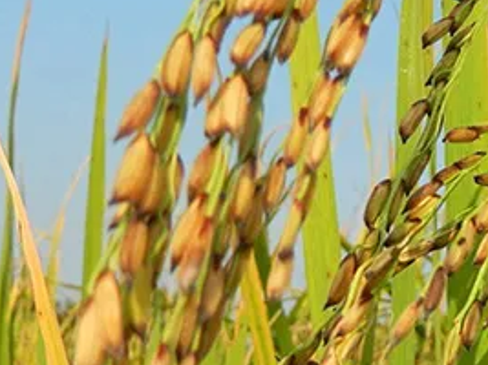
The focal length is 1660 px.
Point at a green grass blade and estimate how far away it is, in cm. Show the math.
Location: (95, 177)
Edges: (88, 287), (106, 35)
Apparent size = √((106 − 88)² + (287 − 35)²) = 253 px
Actual size ≈ 9.0 cm
Depth = focal length × actual size ÷ apparent size = 1660 × 9.0 ÷ 253 = 59.1 cm
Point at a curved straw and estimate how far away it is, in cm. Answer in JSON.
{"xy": [17, 199], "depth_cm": 40.2}
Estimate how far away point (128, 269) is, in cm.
27.7
